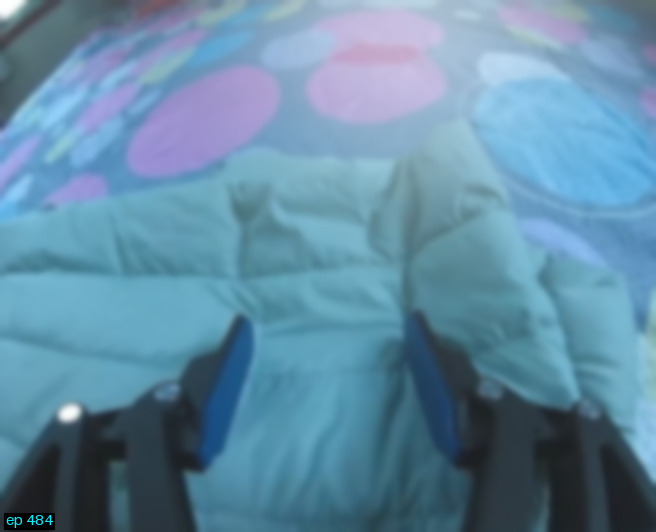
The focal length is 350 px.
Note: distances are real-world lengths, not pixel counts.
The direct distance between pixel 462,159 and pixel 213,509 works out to 16.8 cm.
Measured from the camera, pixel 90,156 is 29.8 cm away.
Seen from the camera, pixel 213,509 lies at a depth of 9.8 cm.
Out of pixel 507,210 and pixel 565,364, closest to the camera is pixel 565,364.
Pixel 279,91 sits 27.8 cm from the camera.
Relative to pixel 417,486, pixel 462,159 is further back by 4.4 cm.
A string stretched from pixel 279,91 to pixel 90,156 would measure 21.5 cm.
